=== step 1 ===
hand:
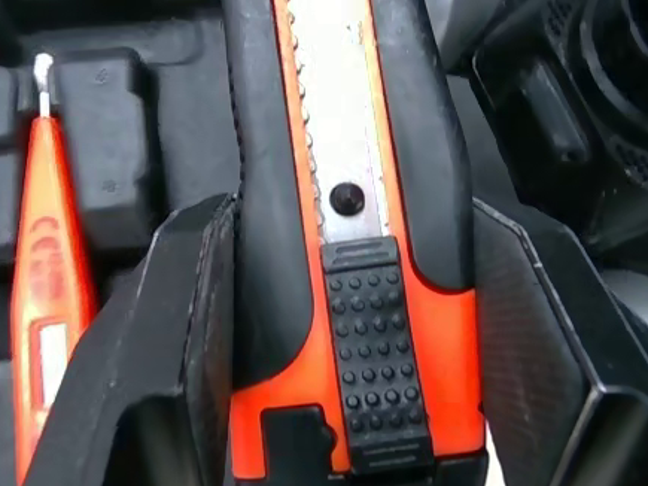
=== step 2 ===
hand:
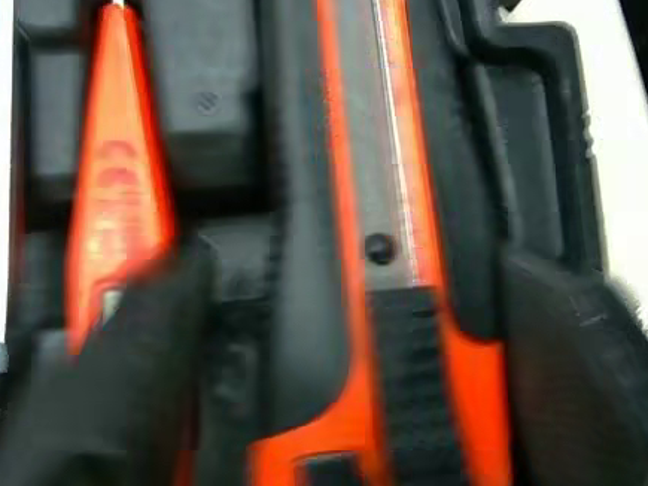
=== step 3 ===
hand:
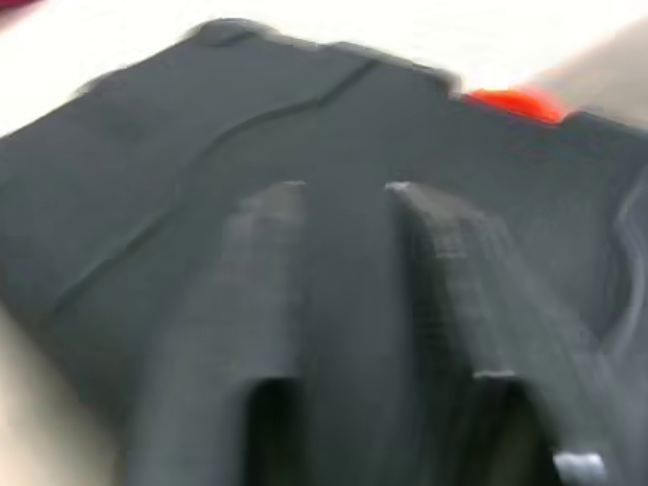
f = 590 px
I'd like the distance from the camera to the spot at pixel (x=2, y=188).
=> roughly 7.5 inches
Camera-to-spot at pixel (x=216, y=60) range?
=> roughly 8.5 inches
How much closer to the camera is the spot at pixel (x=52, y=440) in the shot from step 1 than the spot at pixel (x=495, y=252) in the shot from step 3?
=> 1.2 inches
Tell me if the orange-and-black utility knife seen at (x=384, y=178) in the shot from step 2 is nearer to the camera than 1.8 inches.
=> no
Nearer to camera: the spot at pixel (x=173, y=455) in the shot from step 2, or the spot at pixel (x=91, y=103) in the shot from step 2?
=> the spot at pixel (x=173, y=455) in the shot from step 2
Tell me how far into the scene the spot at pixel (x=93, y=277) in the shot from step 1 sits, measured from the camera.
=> roughly 5.3 inches
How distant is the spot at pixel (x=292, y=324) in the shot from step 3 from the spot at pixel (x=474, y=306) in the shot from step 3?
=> roughly 0.9 inches
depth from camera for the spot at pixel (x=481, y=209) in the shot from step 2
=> roughly 3.9 inches
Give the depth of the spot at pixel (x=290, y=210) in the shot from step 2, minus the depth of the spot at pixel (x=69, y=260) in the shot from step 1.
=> -1.1 inches
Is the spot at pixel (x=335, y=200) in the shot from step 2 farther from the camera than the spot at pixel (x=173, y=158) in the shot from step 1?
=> no
